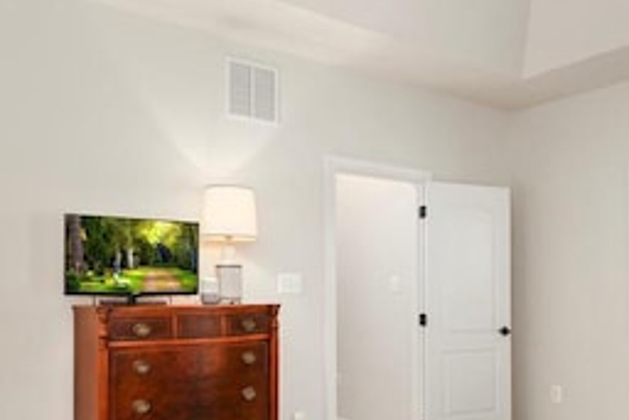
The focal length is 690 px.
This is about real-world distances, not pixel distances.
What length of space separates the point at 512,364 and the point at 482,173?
156 cm

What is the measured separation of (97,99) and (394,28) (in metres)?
1.66

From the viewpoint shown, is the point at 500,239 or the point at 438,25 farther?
the point at 500,239

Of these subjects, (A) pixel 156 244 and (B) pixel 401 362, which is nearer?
(A) pixel 156 244

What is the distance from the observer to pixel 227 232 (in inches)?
151

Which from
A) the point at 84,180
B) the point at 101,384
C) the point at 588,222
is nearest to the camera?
the point at 101,384

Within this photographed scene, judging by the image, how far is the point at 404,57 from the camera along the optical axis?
4.41 m

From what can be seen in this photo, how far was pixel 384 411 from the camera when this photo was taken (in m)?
5.36

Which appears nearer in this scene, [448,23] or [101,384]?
[101,384]

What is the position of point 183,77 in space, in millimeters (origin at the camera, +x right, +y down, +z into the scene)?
(-706, -721, 4075)

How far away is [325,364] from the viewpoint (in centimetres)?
441

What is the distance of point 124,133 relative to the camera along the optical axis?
387cm

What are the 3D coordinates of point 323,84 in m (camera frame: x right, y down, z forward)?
(0.08, -0.79, 4.59)

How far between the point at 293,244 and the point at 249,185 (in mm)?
464

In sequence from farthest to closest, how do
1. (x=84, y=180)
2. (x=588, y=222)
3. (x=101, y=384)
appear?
1. (x=588, y=222)
2. (x=84, y=180)
3. (x=101, y=384)

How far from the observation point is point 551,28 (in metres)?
4.44

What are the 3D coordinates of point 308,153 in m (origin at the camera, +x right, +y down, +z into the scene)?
(-0.01, -0.34, 4.49)

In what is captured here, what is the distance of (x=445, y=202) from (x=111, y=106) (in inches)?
94.8

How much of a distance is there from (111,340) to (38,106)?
49.0 inches

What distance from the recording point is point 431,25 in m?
4.16

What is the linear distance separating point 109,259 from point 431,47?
7.26ft

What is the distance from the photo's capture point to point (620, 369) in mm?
4550

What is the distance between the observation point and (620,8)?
13.2 ft
